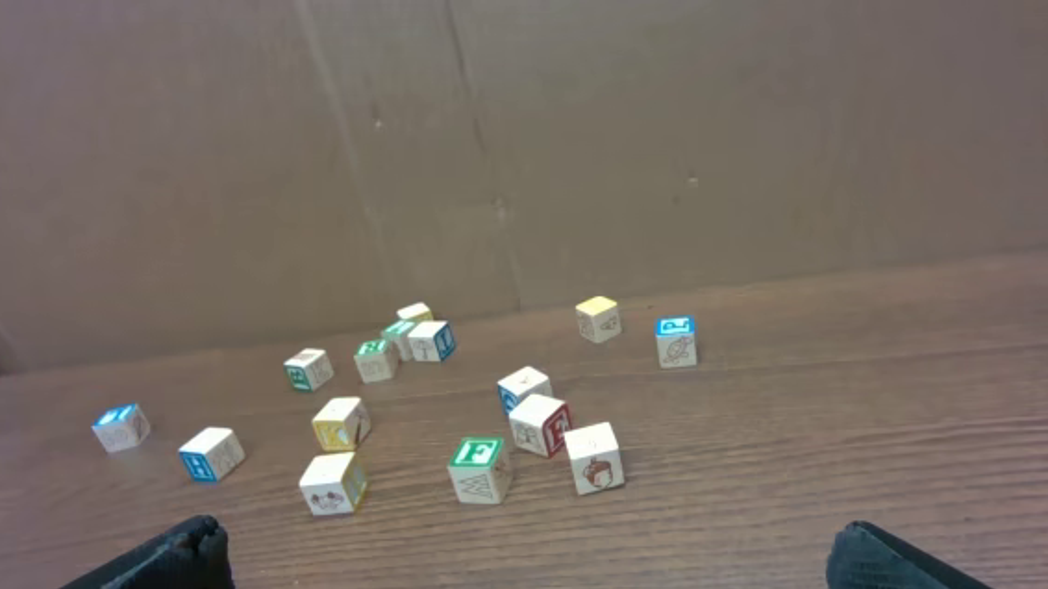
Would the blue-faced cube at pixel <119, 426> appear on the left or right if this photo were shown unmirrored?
Left.

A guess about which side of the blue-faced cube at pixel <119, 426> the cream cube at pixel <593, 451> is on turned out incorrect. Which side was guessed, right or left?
Left.

